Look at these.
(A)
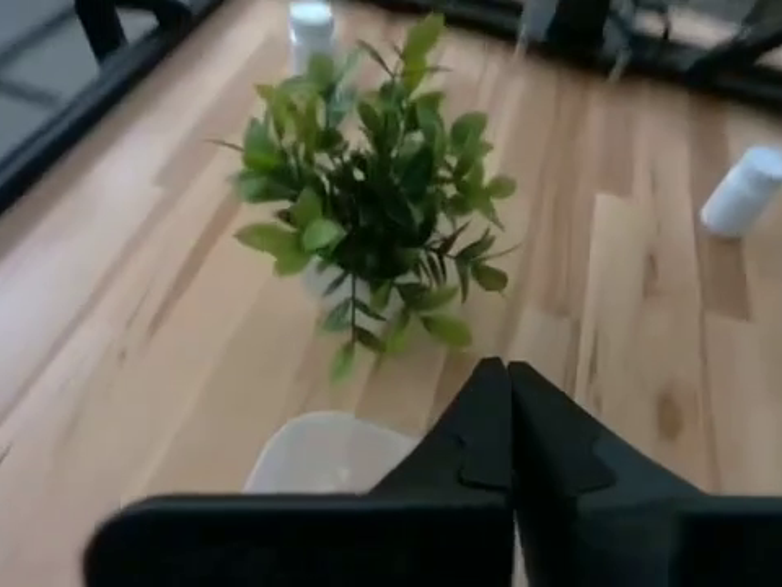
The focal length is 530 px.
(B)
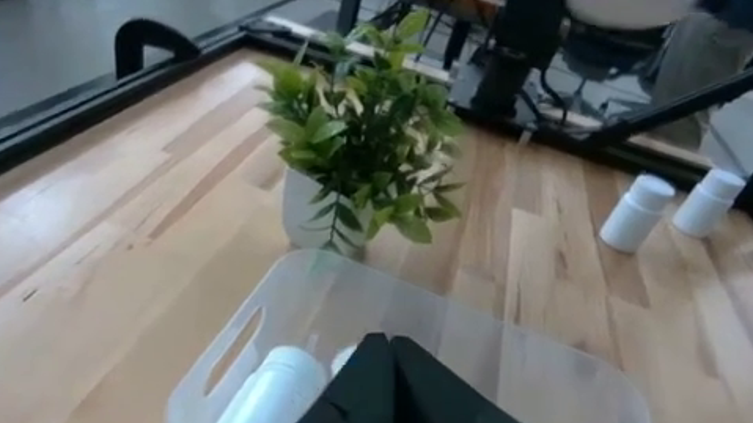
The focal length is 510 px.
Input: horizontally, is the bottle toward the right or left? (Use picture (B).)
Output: right
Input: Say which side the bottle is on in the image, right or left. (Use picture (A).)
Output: right
